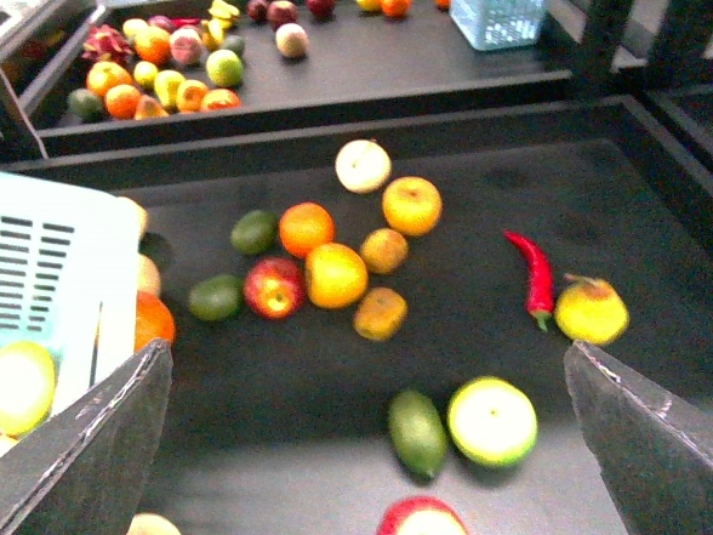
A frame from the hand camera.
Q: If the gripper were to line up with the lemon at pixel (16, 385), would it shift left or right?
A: left
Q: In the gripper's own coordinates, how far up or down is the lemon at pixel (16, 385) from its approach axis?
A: down 24.3 centimetres
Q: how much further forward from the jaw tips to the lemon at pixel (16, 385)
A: 22.7 centimetres
